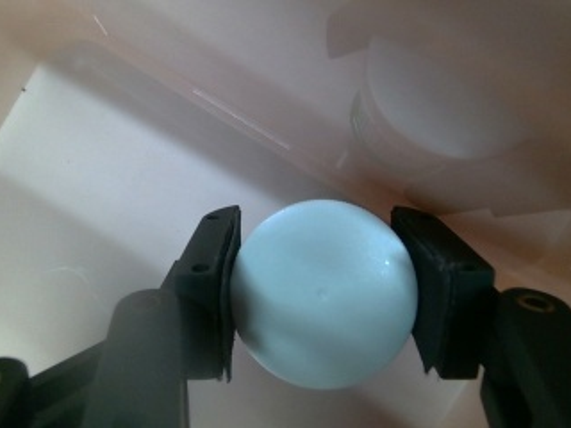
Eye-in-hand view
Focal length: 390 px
Please report the distance between the lens and the pale blue ball @ (320, 293). Report lengths in centimetres.
roughly 8.0 cm
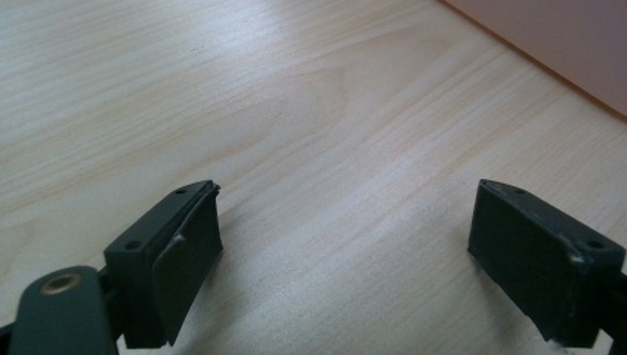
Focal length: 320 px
Please report the distance between the lens and the point at (496, 132). Report lengths in centimetres.
roughly 12.5 cm
